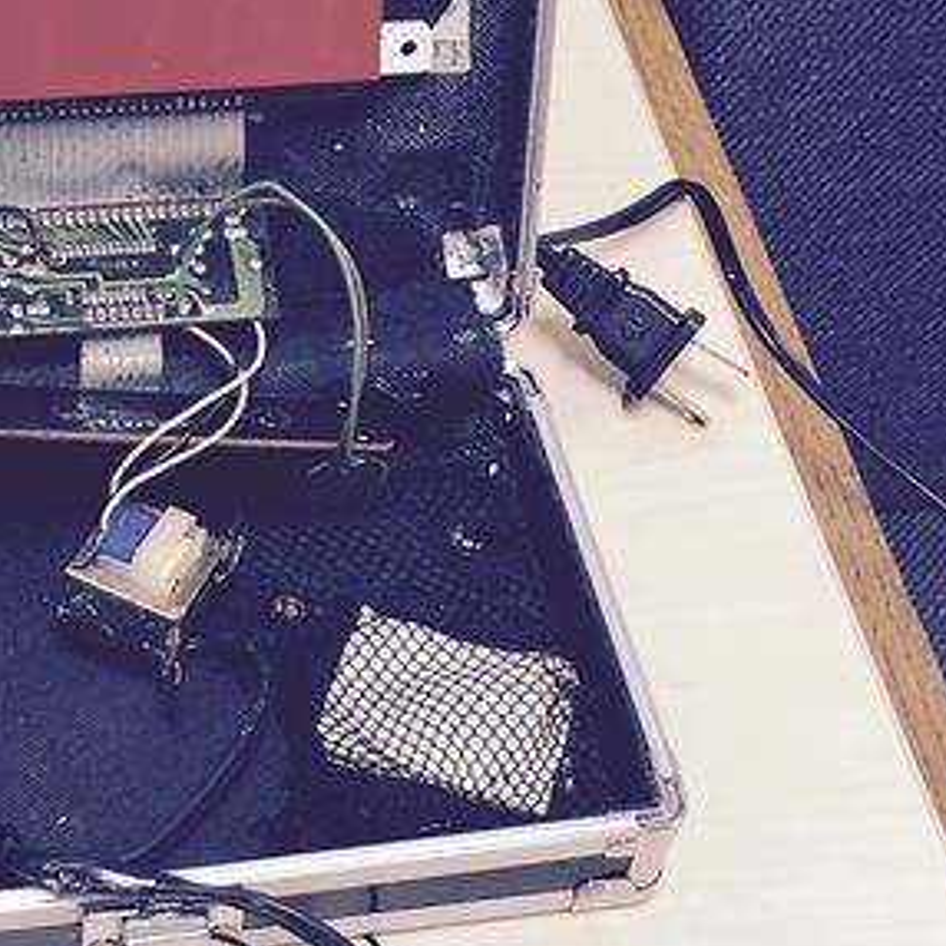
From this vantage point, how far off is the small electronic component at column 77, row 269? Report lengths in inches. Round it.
20in

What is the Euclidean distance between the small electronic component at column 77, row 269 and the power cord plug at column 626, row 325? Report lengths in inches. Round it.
5in

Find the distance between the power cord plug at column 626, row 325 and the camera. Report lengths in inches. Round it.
22in

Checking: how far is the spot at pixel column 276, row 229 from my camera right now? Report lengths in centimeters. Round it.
53cm

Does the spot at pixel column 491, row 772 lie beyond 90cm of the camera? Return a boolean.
false

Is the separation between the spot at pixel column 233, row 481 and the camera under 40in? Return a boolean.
true

